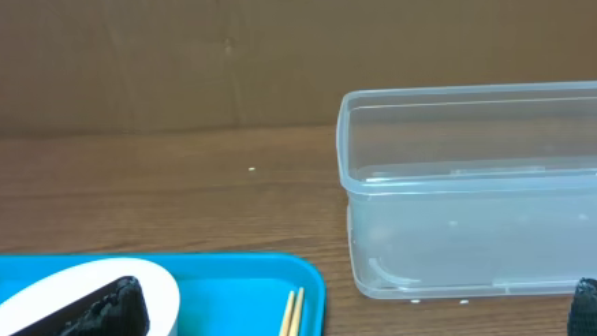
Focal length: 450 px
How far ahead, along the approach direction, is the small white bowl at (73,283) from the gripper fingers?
Something like 6.1 inches.
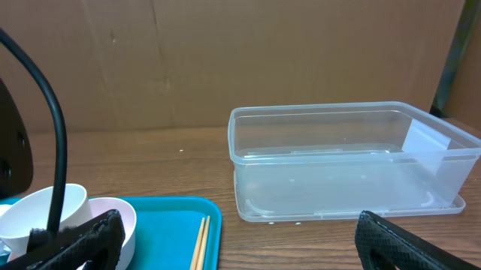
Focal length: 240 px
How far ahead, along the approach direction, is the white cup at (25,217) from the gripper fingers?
Something like 4.4 inches.
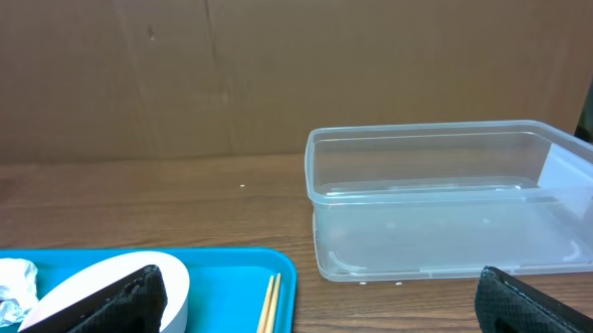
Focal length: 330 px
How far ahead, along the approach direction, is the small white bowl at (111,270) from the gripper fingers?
Something like 6.1 inches.
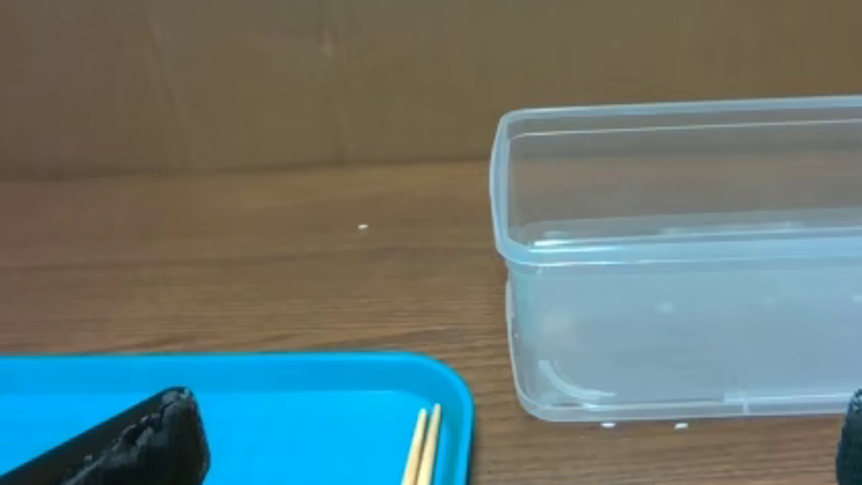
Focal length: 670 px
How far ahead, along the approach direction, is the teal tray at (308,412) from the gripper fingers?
Something like 7.6 inches.
